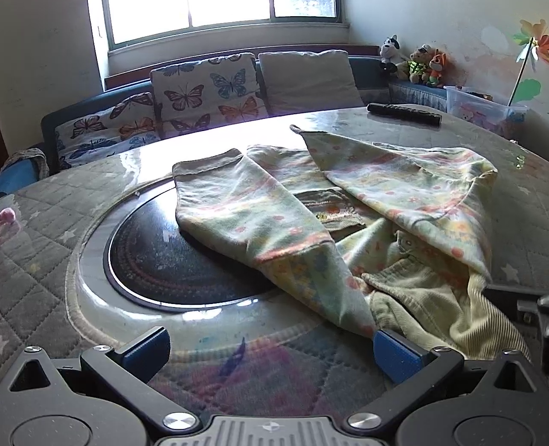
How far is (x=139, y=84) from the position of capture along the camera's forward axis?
1652 mm

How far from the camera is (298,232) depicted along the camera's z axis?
248mm

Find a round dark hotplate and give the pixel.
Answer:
(168,261)

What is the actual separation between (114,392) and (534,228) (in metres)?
0.391

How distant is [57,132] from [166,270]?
179.0 cm

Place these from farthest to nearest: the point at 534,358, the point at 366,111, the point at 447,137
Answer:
1. the point at 366,111
2. the point at 447,137
3. the point at 534,358

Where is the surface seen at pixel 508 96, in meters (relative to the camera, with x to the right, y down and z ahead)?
(1.311, -0.759, 1.329)

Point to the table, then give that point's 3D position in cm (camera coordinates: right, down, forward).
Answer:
[36,261], at (-27.0, 3.6, 28.3)

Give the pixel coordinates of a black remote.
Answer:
(405, 114)

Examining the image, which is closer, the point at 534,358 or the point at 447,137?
the point at 534,358

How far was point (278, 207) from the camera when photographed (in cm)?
29.4

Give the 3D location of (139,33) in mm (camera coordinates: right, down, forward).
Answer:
(-1123, -1628, 2157)

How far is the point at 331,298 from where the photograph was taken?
19.8 centimetres

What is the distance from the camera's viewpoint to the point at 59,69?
147.4cm

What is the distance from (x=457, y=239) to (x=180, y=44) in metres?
2.625

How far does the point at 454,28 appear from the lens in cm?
150.1

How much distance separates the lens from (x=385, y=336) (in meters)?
0.118

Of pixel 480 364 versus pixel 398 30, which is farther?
pixel 398 30

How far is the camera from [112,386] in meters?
0.068

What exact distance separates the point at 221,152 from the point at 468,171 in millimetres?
361
